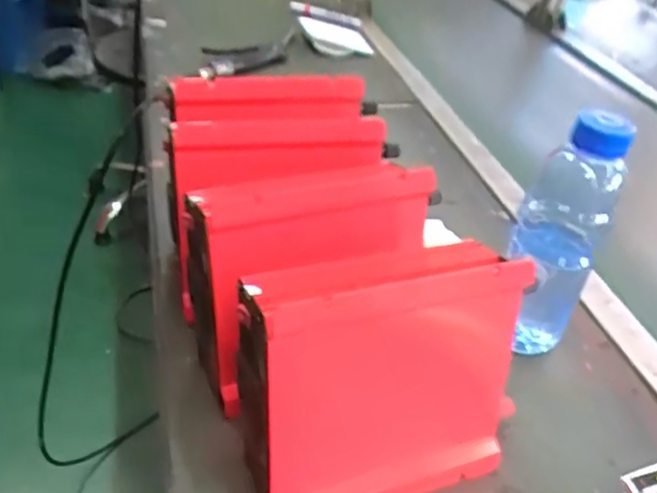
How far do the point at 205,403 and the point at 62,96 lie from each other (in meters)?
1.277

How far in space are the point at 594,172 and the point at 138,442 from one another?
1.084 meters

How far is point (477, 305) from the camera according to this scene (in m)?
0.378

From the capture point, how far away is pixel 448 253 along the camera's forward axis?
0.412 m

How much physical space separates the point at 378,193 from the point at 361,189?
0.58 inches

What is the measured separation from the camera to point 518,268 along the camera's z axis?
370 mm

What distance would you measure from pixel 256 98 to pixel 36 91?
1.373 m

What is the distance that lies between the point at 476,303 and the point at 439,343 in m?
0.034

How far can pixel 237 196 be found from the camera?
0.403 m

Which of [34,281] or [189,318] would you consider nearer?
[189,318]

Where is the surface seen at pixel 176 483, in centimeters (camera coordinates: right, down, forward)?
(-10.1, 15.9, 41.2)

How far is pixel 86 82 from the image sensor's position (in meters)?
1.714

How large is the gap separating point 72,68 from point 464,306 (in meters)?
1.604

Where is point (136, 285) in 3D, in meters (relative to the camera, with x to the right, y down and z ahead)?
(-0.438, 0.090, 1.411)

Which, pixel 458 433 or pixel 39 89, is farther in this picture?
pixel 39 89

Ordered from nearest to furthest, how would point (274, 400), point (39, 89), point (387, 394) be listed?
point (274, 400)
point (387, 394)
point (39, 89)

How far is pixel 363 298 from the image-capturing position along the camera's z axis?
338 mm

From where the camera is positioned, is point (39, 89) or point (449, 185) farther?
point (39, 89)

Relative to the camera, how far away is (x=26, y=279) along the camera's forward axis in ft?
4.513

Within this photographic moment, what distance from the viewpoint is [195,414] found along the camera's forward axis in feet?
1.504

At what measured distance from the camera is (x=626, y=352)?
0.543m

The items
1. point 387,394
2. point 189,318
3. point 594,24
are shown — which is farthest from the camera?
point 594,24

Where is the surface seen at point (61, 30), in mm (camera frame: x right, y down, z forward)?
(-693, -560, 1598)
